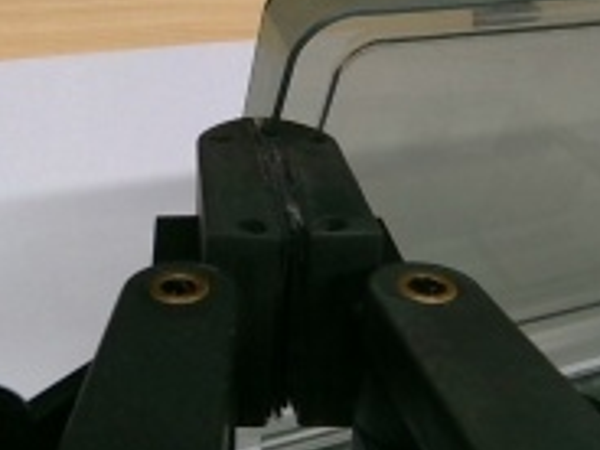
sensor-to-spot at (x=435, y=96) distance = 135 millimeters
larger camera distance the spot at (x=135, y=34) or the spot at (x=474, y=184) = the spot at (x=135, y=34)
depth reading for the spot at (x=425, y=109) = 138 millimeters
3D dist the spot at (x=425, y=109) to the spot at (x=435, y=96) = 4 millimeters
real distance the spot at (x=474, y=184) to the spot at (x=321, y=200) = 91 millimeters
the spot at (x=207, y=252) z-depth = 85 millimeters
range the spot at (x=135, y=34) to the spot at (x=321, y=249) = 274 millimeters
